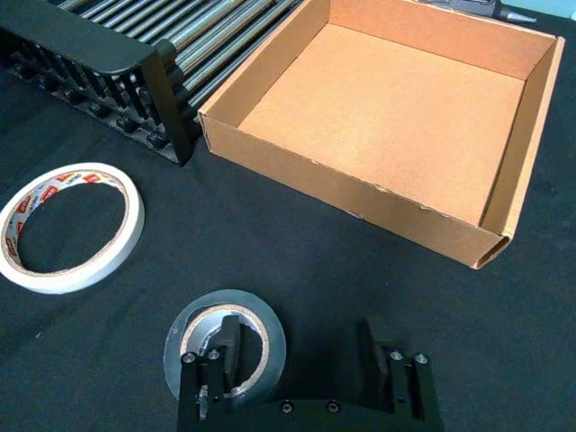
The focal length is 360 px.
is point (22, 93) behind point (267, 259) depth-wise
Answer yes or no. yes
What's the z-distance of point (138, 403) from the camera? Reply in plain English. About 17.8 centimetres.
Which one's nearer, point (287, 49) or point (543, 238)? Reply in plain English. Point (543, 238) is nearer.
